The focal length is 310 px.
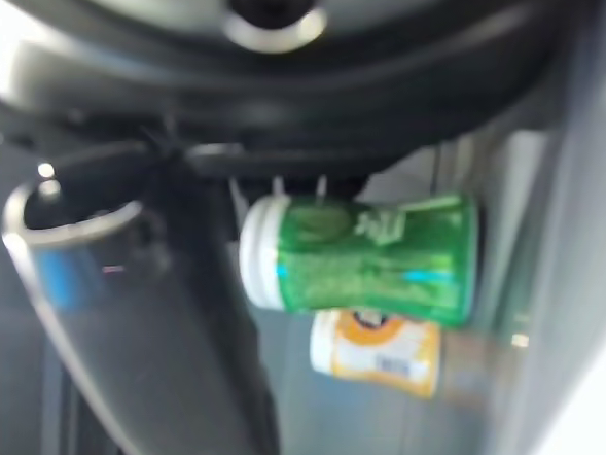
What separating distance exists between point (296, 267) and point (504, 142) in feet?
0.194

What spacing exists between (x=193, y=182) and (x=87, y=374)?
0.046 metres

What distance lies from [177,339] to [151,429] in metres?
0.025

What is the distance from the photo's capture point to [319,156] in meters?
0.063

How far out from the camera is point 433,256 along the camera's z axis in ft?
0.287

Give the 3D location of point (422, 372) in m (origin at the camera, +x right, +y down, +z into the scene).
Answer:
(0.072, 0.088, 0.188)

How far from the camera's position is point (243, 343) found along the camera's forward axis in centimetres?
8.0

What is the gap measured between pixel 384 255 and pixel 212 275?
0.047 metres

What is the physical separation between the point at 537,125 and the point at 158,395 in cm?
9.8

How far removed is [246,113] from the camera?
0.171 feet

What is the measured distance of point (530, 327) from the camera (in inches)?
2.67

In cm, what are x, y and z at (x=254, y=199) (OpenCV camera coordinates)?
(-1.7, -1.0, 11.2)

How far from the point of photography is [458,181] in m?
0.133

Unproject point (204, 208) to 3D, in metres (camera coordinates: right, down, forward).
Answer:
(-0.022, -0.004, 0.069)

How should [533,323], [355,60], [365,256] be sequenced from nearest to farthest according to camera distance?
[355,60] → [533,323] → [365,256]

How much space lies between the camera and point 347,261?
8.8 centimetres

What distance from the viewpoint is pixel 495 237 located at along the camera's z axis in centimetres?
7.9

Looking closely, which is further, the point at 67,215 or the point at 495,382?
the point at 495,382

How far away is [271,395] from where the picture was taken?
0.301 ft

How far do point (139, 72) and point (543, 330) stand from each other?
0.287 feet

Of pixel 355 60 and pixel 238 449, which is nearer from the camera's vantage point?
pixel 355 60

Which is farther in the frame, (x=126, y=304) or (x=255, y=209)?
(x=255, y=209)

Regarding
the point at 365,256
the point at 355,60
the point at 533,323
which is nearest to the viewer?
the point at 355,60
